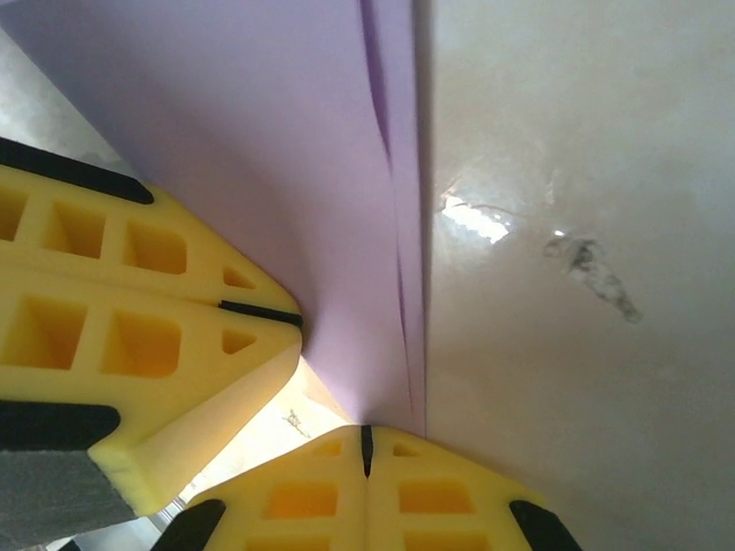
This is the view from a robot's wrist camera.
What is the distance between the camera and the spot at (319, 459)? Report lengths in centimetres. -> 7.5 cm.
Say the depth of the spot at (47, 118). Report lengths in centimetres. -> Around 12.0 cm.
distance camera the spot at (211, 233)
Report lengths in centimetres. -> 8.8 cm, roughly.
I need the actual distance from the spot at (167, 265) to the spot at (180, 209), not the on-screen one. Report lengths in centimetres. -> About 1.1 cm.
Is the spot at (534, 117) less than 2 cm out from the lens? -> no
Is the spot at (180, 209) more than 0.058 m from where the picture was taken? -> yes
